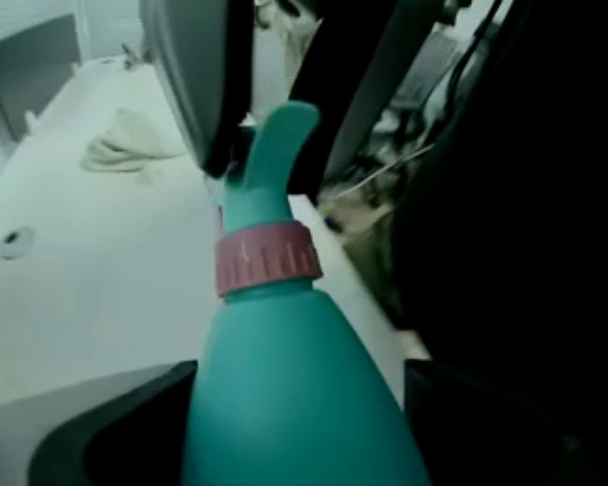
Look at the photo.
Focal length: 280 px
The range from the camera to pixel (178, 339) is 275 millimeters.
With pixel (188, 367) set to zero depth, pixel (66, 223) sits at 272 millimeters.
As the crow flies, pixel (386, 343) to pixel (178, 339) is 220 millimeters.
Measured in 3D, the distance from pixel (358, 361) to pixel (188, 367) is 51 millimeters.
Of pixel (274, 212) and pixel (103, 62), nearest the camera position is pixel (274, 212).
